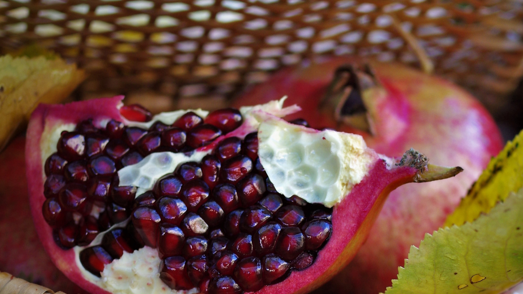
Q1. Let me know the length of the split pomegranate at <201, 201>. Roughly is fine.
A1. 4 inches

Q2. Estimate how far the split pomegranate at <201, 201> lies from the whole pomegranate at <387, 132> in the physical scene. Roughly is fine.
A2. 3 inches

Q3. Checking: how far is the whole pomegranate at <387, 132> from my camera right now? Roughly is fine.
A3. 12 inches

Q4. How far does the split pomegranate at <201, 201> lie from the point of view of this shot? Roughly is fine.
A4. 10 inches

